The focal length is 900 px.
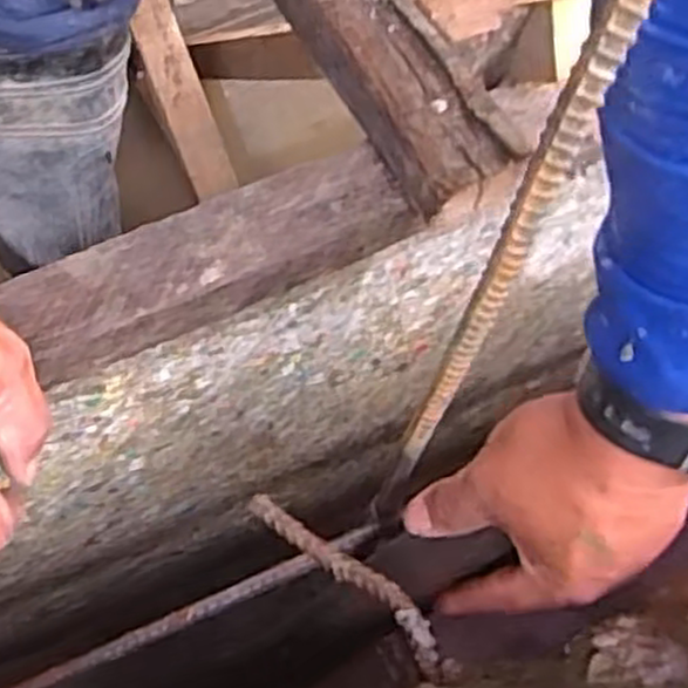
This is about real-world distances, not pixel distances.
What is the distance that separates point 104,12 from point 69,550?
0.365m

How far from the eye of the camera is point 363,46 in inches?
17.27

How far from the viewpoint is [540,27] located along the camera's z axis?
0.444 m

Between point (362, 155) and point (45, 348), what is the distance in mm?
181

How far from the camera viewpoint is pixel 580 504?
0.376 m

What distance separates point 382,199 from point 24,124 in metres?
0.364

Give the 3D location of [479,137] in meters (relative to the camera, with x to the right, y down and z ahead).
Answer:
(0.057, -0.092, 0.413)

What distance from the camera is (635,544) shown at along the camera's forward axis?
1.276ft

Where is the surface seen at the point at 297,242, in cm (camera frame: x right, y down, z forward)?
(-2.4, -4.9, 42.7)

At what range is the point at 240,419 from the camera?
1.812ft

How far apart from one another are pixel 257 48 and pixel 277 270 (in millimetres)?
415

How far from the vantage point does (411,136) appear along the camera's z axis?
41.6 centimetres

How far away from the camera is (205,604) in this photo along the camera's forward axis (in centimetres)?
48.2

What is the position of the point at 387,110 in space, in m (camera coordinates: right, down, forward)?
(0.018, -0.110, 0.428)

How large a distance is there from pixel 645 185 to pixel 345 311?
0.213 m

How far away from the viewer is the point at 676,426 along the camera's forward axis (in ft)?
1.149

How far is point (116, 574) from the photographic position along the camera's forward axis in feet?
2.215
